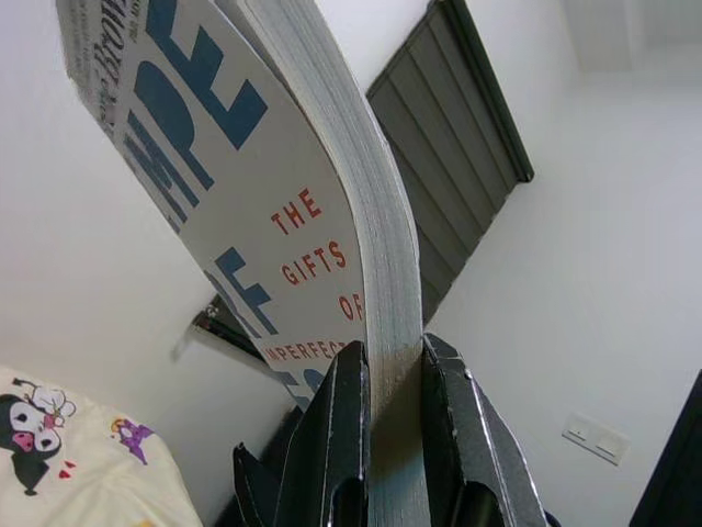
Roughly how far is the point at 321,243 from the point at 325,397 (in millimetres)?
45

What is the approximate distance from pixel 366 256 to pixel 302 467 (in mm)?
42

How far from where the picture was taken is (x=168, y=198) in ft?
0.60

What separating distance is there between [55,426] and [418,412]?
103.7 cm

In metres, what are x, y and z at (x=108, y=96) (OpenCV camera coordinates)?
(-0.103, -0.069, 0.186)

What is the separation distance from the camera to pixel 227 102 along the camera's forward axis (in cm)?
11.2

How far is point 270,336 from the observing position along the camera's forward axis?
18.1 centimetres

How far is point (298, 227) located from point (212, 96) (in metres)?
0.04

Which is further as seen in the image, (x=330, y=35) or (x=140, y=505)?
(x=140, y=505)

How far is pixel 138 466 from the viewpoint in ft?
3.06

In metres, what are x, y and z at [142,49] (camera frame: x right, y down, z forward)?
(-0.063, -0.063, 0.132)

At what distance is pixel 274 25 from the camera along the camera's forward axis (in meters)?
0.09

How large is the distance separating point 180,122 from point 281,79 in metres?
0.06

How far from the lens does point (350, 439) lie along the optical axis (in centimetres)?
7.2

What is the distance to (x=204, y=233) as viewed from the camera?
0.17 meters

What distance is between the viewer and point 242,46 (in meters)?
0.10

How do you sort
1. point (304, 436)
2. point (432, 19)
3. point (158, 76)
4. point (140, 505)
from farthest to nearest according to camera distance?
point (432, 19), point (140, 505), point (158, 76), point (304, 436)

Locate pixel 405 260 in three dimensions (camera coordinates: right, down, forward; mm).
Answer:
(11, 0, 95)

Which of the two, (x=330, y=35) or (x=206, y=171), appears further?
(x=206, y=171)

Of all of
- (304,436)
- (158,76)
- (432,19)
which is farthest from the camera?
(432,19)

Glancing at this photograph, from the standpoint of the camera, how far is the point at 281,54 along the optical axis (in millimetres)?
88

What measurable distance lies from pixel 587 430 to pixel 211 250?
1.44 meters

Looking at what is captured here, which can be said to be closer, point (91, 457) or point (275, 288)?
point (275, 288)
